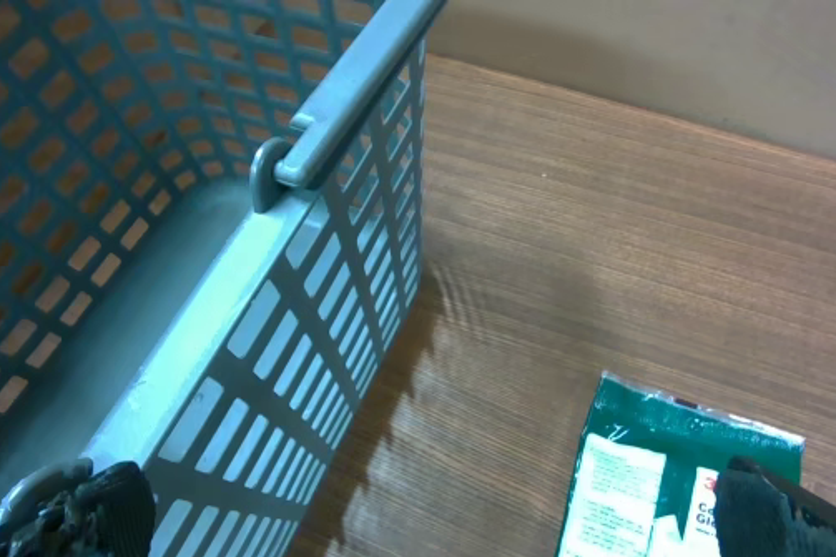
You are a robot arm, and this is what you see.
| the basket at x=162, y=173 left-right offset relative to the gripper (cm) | left: 22.8 |
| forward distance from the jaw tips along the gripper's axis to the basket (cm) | 37.5 |
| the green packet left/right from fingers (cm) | right: 15.0 |
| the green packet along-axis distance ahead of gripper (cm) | 21.0 |
